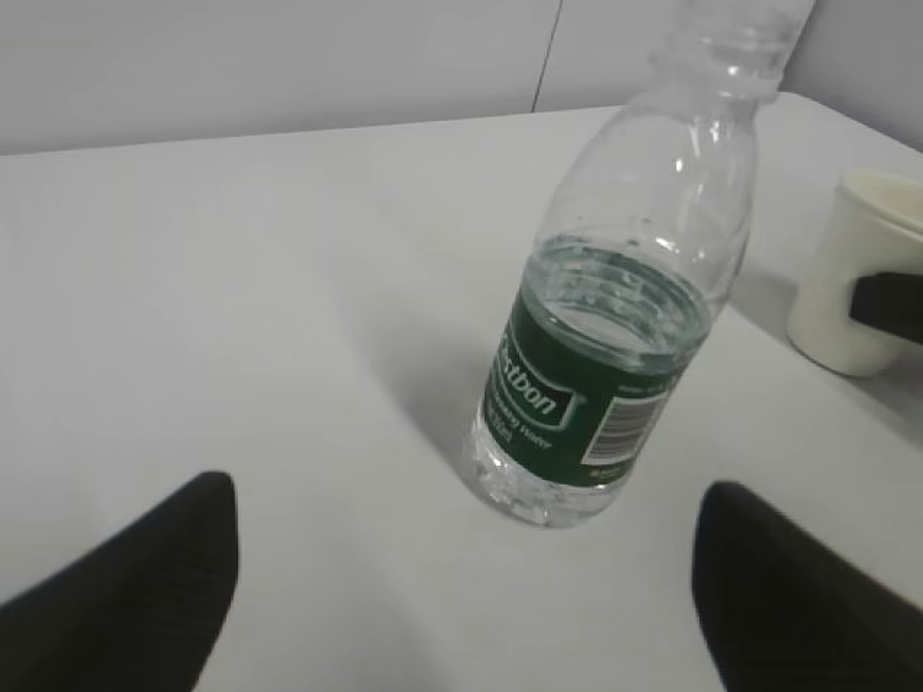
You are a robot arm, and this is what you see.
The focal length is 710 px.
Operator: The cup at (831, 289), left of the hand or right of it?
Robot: Right
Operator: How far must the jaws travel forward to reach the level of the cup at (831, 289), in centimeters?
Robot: About 22.6 centimeters
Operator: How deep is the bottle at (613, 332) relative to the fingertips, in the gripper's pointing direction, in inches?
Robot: About 3.4 inches
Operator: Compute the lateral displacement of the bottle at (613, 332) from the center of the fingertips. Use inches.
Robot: Right by 1.6 inches
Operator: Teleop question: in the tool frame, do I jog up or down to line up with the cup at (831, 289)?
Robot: Down
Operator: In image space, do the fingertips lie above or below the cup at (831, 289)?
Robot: Below
